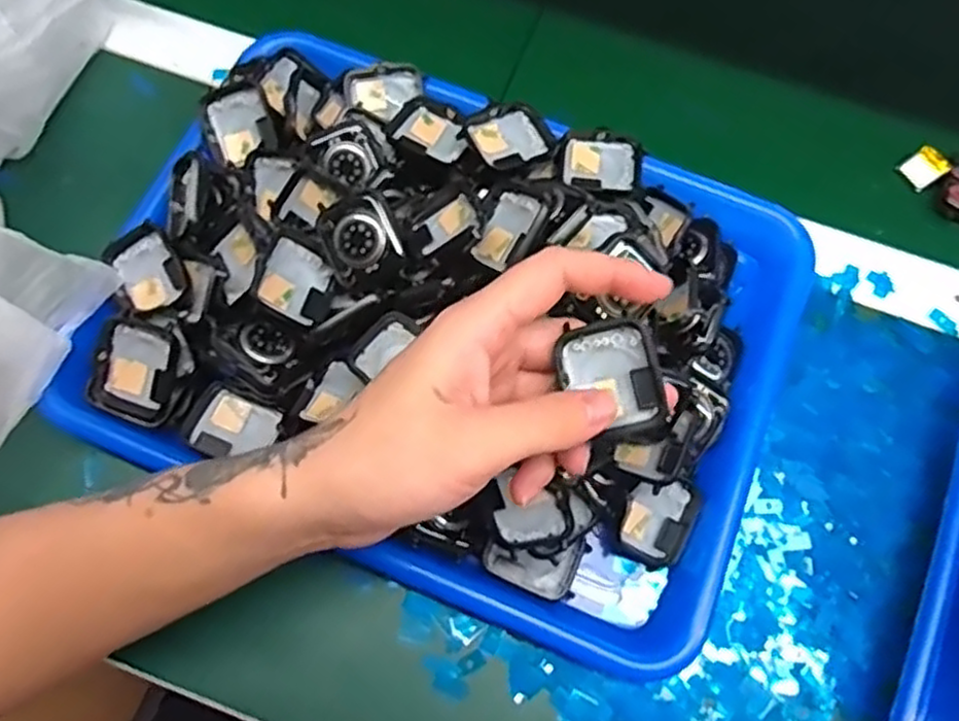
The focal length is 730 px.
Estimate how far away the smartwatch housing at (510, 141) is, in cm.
37.7
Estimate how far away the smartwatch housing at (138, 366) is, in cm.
34.5
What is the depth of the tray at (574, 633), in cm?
35.8
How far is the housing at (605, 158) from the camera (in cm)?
38.9
